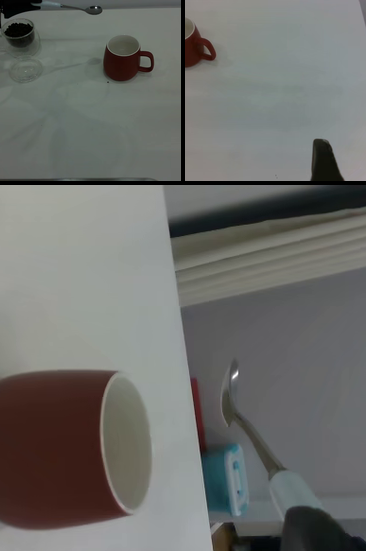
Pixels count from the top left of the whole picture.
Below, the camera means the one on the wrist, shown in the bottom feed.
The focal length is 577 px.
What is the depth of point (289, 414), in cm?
151.9
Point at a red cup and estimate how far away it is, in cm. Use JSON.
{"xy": [57, 450], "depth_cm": 29.9}
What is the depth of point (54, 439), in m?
0.30
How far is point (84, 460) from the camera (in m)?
0.30
